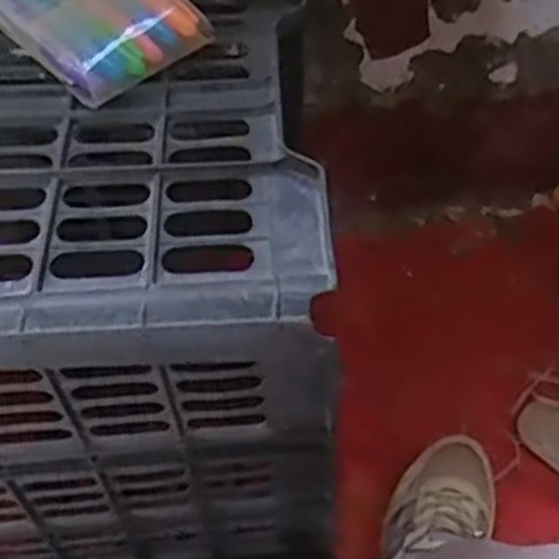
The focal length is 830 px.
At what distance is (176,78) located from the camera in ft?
1.58

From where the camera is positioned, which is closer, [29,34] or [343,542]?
[29,34]

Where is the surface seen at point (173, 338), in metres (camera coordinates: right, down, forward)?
(-0.047, 0.026, 0.371)

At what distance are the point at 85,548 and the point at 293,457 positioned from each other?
7.79 inches

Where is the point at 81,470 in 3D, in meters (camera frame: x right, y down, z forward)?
(-0.115, 0.111, 0.496)

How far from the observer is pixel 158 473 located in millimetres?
510

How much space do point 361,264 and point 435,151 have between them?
0.16 m

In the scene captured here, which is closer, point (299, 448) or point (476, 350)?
point (299, 448)

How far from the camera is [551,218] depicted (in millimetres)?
1019

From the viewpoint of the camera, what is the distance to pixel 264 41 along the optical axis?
497 mm

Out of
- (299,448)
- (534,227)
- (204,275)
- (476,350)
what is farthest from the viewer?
(534,227)

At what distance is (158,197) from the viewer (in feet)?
1.39

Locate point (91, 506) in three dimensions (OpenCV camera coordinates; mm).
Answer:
(-120, 144, 542)

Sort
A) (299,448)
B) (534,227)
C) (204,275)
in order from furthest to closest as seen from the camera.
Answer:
(534,227)
(299,448)
(204,275)

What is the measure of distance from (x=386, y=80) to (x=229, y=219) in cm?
50.0

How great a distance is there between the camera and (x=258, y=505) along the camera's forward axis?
1.829 ft

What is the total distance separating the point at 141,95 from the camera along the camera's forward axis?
1.566 ft

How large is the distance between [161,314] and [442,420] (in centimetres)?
54.5

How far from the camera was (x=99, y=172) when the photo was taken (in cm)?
44.0

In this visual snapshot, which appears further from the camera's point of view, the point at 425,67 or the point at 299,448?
the point at 425,67

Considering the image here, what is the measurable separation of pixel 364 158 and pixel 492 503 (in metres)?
0.41

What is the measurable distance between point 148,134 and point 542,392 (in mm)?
568

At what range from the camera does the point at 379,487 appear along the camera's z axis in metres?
0.83
